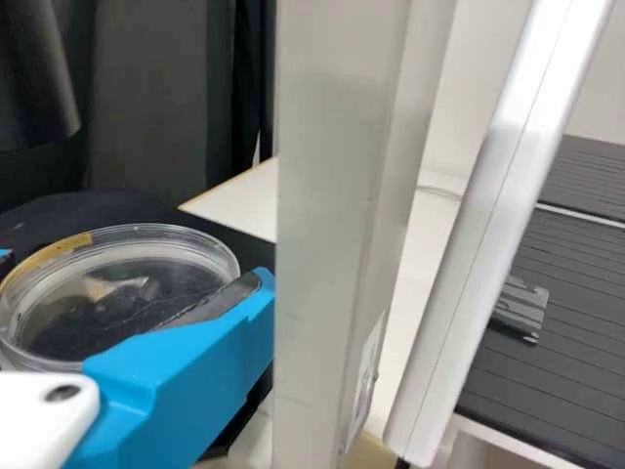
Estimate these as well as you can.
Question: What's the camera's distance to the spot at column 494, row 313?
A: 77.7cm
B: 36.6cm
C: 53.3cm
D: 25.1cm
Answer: D

